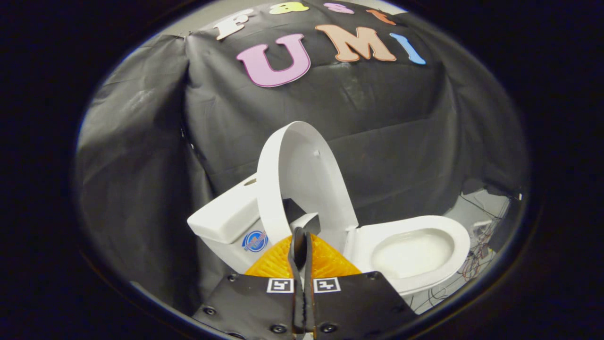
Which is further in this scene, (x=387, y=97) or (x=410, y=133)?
(x=410, y=133)

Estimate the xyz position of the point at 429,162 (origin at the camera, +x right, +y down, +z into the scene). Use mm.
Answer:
(653, -82, 625)

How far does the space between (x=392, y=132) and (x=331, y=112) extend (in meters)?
0.292

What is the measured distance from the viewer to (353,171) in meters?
0.634

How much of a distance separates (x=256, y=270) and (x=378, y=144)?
663 millimetres

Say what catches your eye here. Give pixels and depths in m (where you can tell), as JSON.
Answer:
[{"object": "white seat", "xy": [455, 241]}, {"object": "bowl", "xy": [410, 255], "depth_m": 0.332}, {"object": "toilet lid", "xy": [302, 175]}, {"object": "tank", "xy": [226, 219], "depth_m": 0.170}, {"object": "small round blue sticker", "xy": [255, 241], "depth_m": 0.199}, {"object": "black cloth wall", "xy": [377, 127], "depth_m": 0.576}]

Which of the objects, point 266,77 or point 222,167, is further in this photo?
point 222,167

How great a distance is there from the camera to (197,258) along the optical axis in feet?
1.067

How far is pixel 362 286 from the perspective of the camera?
0.055m

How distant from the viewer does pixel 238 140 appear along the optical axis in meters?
0.578

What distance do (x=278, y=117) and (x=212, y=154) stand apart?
33.3cm

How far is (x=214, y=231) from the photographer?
159 millimetres

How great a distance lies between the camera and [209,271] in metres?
0.318

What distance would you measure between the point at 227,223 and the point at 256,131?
500mm

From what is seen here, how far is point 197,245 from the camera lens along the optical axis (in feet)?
1.167

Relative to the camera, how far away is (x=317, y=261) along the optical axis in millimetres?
91

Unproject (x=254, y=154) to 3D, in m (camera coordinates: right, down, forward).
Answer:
(-0.210, -0.101, 0.600)
